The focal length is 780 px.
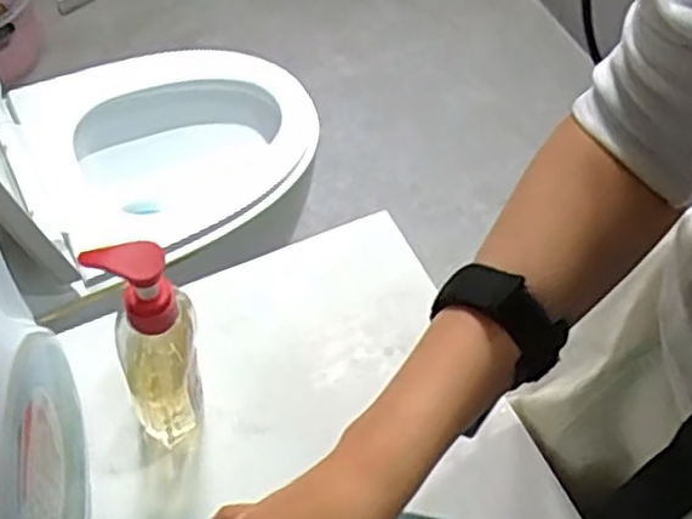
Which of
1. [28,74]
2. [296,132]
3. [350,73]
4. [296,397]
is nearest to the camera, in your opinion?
[296,397]

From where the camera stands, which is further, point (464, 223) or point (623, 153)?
point (464, 223)

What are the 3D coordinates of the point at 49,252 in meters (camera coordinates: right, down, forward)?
(-0.360, -0.008, 0.934)

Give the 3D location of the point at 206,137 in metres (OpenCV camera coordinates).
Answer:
(-0.241, -0.211, 1.345)

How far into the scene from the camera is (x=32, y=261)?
96.6 centimetres

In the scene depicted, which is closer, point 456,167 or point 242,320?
point 242,320

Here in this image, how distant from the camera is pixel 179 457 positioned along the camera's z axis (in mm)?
531

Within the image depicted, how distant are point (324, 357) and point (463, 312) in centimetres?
24.3

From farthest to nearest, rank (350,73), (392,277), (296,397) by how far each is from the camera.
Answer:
(350,73)
(392,277)
(296,397)

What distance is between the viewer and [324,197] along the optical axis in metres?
1.723

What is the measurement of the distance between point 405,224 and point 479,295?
4.440 ft

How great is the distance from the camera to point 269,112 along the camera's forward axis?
129.7cm

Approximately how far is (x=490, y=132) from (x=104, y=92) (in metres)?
0.978

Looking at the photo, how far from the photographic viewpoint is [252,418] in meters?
0.553

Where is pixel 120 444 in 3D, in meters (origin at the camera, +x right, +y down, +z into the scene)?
(-0.153, 0.126, 0.527)

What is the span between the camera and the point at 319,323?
605 mm

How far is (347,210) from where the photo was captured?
1.742 metres

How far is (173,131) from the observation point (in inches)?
53.31

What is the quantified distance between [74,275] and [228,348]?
1.663ft

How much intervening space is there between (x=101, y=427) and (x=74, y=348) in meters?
0.067

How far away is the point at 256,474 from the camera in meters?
0.537

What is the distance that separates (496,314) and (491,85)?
1828mm

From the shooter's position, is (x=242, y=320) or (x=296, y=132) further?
(x=296, y=132)
